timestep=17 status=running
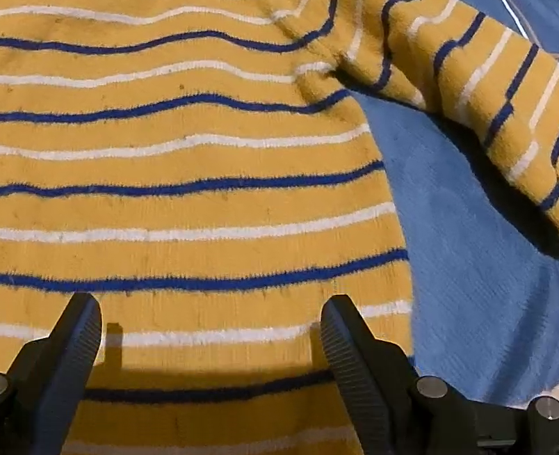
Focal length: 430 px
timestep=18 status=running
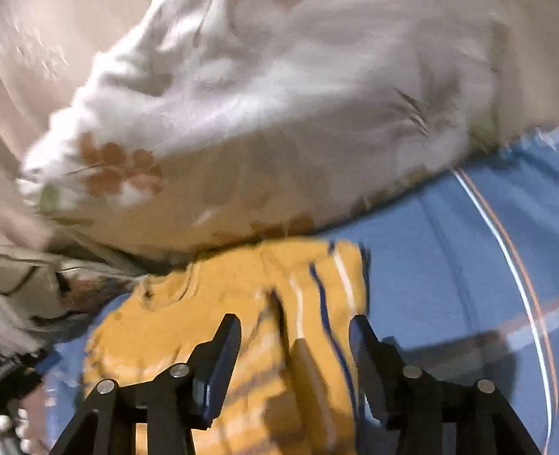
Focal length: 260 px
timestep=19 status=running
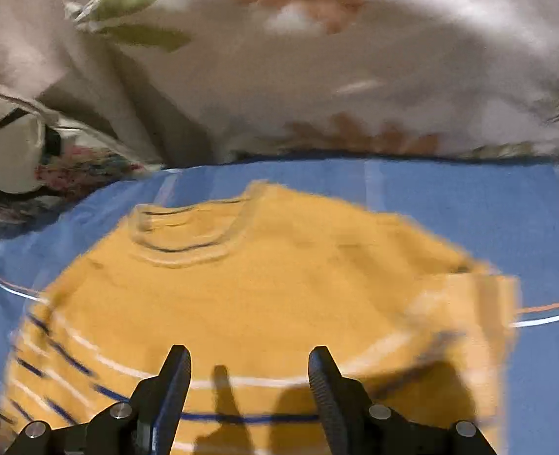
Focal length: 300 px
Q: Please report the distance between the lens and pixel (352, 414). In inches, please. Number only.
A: 2.9
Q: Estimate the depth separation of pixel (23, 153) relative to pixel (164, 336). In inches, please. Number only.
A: 2.7
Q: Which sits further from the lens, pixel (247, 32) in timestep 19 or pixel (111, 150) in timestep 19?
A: pixel (111, 150) in timestep 19
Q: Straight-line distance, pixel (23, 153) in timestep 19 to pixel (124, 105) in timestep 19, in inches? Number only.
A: 5.3
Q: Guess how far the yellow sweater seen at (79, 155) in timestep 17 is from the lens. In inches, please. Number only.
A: 6.5
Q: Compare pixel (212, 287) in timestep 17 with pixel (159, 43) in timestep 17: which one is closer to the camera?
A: pixel (212, 287) in timestep 17
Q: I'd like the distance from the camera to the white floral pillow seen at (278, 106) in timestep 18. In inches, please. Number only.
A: 5.5
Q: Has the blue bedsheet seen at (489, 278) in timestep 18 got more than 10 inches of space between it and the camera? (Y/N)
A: N
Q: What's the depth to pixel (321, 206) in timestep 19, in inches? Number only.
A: 8.9
